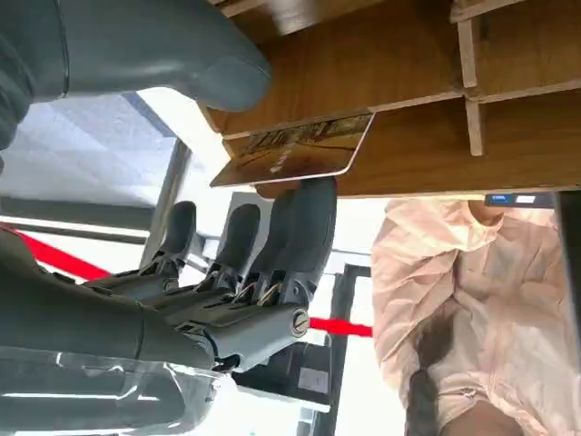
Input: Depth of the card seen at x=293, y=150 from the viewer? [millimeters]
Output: 148 mm.
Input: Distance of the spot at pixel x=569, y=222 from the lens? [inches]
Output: 5.0 in.
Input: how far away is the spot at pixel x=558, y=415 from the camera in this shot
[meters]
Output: 0.586 m.
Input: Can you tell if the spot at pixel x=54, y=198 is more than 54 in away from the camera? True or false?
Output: True.
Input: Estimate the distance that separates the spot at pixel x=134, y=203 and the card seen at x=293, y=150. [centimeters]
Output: 302.1 cm.
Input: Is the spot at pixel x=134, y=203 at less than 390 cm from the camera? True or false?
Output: True.
